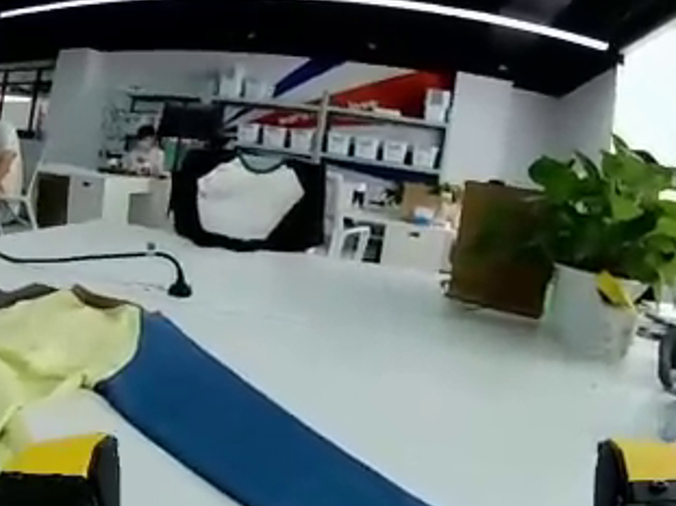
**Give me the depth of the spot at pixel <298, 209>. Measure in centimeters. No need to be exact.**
It's 130 cm away.

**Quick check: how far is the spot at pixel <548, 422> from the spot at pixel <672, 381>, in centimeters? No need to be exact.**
Roughly 26 cm in a straight line.

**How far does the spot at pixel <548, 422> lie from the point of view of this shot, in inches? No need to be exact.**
About 16 in from the camera.

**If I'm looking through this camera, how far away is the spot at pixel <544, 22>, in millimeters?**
Depth: 3610 mm.

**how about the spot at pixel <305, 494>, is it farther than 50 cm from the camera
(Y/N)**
N

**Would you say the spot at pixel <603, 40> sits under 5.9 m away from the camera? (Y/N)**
Y

